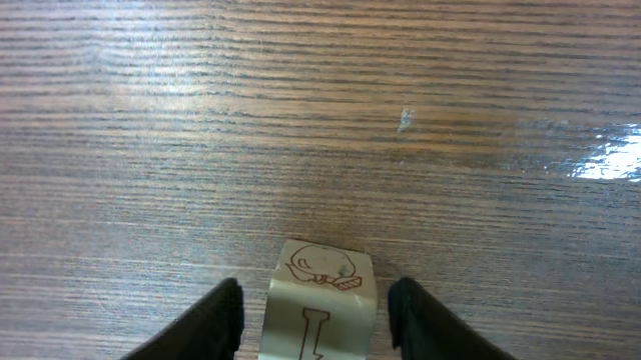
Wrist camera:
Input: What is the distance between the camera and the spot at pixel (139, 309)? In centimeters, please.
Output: The spot at pixel (139, 309) sits about 12.7 centimeters away.
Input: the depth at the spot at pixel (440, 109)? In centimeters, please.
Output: It's about 10.4 centimeters away.
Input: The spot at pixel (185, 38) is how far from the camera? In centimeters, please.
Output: Roughly 10.5 centimeters.
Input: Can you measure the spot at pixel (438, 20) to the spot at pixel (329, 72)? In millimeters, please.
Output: It comes to 37 millimeters.
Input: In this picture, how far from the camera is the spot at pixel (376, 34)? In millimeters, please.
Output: The depth is 101 millimeters.
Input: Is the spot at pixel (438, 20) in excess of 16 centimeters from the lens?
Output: No
